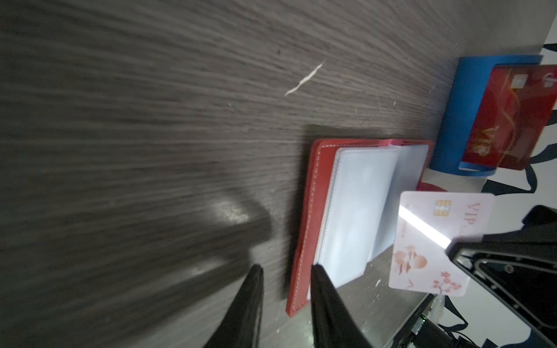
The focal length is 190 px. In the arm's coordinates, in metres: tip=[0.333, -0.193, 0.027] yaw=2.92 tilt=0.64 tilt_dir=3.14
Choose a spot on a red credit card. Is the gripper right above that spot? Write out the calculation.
Red credit card: at (509, 120)
Where the gripper would land: (266, 262)
Offset right in the image: about 0.232 m
Offset up in the image: about 0.058 m
Image right, in the arm's axes = (cos(yaw), sin(yaw)) = (cos(2.92), sin(2.92)) = (-0.976, 0.220)
Image up, in the arm's axes = (-sin(yaw), cos(yaw)) = (-0.220, -0.976)
Move = offset right * image right + offset up * image up = 0.232 * (-0.976, 0.220) + 0.058 * (-0.220, -0.976) = (-0.239, -0.006) m
Target = tip + move = (0.333, -0.193) + (-0.239, -0.006) = (0.094, -0.199) m
Distance to move = sqrt((-0.239)^2 + (-0.006)^2) = 0.239 m
Lined up (within 0.02 m)? 0.239 >= 0.02, so no
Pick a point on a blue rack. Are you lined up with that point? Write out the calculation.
Blue rack: at (461, 120)
Where the gripper would land: (266, 262)
Offset right in the image: about 0.210 m
Offset up in the image: about 0.056 m
Image right, in the arm's axes = (cos(yaw), sin(yaw)) = (cos(2.92), sin(2.92)) = (-0.976, 0.220)
Image up, in the arm's axes = (-sin(yaw), cos(yaw)) = (-0.220, -0.976)
Move = offset right * image right + offset up * image up = 0.210 * (-0.976, 0.220) + 0.056 * (-0.220, -0.976) = (-0.217, -0.008) m
Target = tip + move = (0.333, -0.193) + (-0.217, -0.008) = (0.116, -0.201) m
Distance to move = sqrt((-0.217)^2 + (-0.008)^2) = 0.217 m
Lined up (within 0.02 m)? 0.217 >= 0.02, so no
